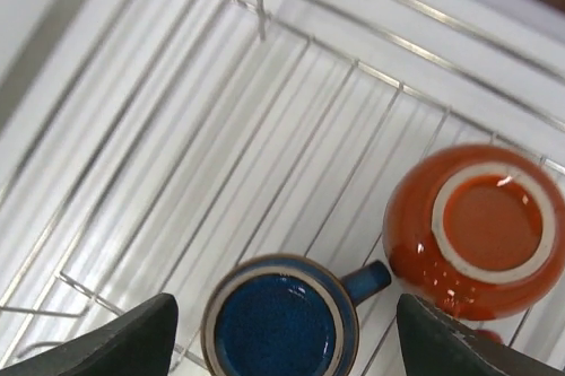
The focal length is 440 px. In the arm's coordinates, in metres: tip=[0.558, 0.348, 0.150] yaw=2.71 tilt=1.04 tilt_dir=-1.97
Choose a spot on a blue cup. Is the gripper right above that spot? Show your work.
Blue cup: pixel (280, 326)
Where the gripper would land: (287, 304)
Gap right in the picture ≈ -0.003 m
Gap up in the picture ≈ -0.009 m
Picture right, in the arm's axes = (cos(yaw), sin(yaw)) = (cos(2.71), sin(2.71)) = (-0.908, 0.418)
Picture up, in the arm's axes = (-sin(yaw), cos(yaw)) = (-0.418, -0.908)
Move = gap right × picture right + gap up × picture up = -0.003 × (-0.908, 0.418) + (-0.009) × (-0.418, -0.908) = (0.006, 0.007) m
Goal = tip + move = (0.558, 0.348) + (0.006, 0.007) = (0.564, 0.355) m
Distance to move = √(0.006² + 0.007²) = 0.009 m
Lined up (within 0.02 m)? 0.009 < 0.02, so yes
